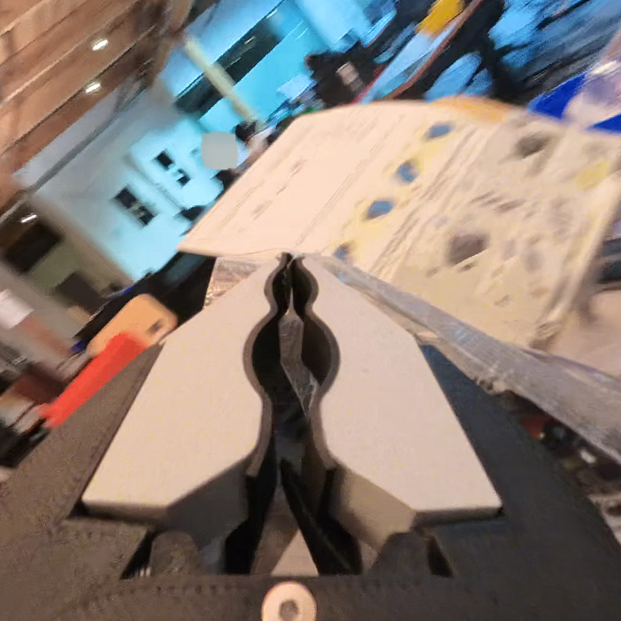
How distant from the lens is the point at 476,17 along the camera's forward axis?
8.533ft

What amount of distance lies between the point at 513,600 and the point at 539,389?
11.0 cm

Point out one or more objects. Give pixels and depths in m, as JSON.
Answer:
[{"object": "open instruction booklet", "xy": [422, 193], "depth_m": 0.459}]

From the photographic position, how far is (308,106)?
14.167 feet

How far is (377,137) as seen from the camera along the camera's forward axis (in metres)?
0.519

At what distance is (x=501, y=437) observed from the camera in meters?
0.076

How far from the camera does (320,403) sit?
0.266 feet

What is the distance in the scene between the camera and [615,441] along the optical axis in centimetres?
13.3

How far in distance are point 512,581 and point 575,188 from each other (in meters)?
0.474

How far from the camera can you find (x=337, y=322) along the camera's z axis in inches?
4.05

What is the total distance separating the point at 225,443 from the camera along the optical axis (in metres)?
0.073

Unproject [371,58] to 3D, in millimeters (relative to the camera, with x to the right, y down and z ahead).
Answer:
(493, -2110, 3652)

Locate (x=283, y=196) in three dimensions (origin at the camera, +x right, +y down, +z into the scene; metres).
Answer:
(-0.035, -0.140, 0.527)
